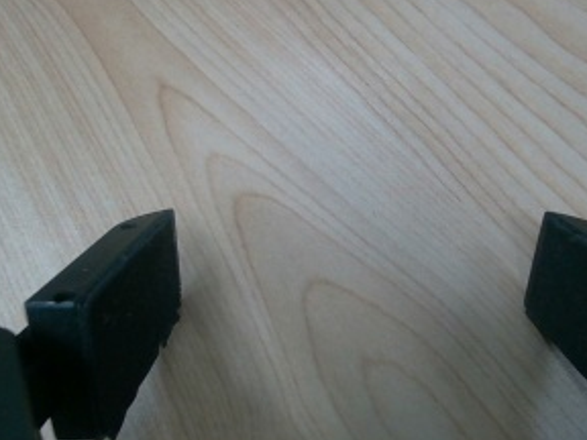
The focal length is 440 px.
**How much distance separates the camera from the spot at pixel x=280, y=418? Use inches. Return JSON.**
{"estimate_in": 3.7}

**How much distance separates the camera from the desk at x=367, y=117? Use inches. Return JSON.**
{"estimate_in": 5.0}

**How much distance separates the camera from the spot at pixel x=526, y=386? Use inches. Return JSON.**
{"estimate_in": 3.7}

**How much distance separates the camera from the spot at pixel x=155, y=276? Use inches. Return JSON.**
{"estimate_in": 3.2}

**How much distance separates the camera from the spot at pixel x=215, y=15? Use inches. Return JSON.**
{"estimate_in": 5.8}

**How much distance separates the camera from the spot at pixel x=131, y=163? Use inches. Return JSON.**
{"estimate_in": 4.8}

